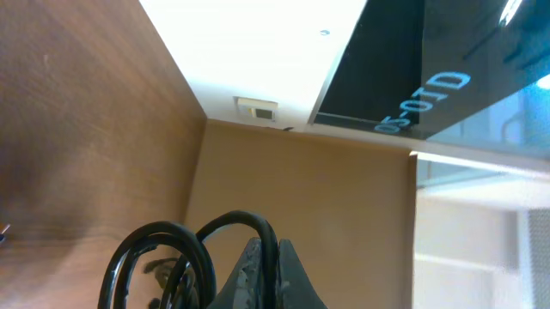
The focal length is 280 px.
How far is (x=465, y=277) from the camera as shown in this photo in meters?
2.110

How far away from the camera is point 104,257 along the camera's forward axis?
508 mm

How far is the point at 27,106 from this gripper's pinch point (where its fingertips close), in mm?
361

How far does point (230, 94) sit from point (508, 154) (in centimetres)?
109.6

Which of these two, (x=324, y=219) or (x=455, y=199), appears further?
(x=455, y=199)

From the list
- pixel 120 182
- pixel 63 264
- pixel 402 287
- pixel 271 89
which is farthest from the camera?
pixel 402 287

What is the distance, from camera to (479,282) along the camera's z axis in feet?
6.894

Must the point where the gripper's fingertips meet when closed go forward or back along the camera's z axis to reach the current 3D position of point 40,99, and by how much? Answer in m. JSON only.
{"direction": "forward", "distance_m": 0.230}

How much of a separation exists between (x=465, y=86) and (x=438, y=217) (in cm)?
168.1

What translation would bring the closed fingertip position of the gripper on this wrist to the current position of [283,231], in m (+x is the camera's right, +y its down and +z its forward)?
(0.028, 0.233, 0.881)

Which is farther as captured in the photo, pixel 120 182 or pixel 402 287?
pixel 402 287

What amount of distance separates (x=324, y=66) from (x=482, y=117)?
619 mm

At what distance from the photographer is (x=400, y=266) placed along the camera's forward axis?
94.3 cm

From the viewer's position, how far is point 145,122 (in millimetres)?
584

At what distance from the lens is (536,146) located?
3.447 feet

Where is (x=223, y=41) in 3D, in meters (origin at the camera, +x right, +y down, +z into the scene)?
(-0.107, -0.235, 0.577)

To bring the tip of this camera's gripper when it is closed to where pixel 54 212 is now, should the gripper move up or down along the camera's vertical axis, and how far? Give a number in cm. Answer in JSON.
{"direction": "down", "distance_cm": 4.4}

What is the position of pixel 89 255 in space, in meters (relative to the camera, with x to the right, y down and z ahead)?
(-0.312, 0.169, 0.464)

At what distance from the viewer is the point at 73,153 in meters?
0.392

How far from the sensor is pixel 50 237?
37.3 cm

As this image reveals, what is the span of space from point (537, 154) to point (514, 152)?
0.090m

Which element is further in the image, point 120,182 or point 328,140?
point 328,140

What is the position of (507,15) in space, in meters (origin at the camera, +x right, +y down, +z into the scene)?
(0.421, -0.254, 0.502)

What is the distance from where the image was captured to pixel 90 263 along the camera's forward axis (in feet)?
1.541

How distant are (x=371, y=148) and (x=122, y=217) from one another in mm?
859

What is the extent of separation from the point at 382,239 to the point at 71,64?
0.975m

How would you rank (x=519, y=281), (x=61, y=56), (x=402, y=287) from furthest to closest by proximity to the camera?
(x=519, y=281) > (x=402, y=287) > (x=61, y=56)
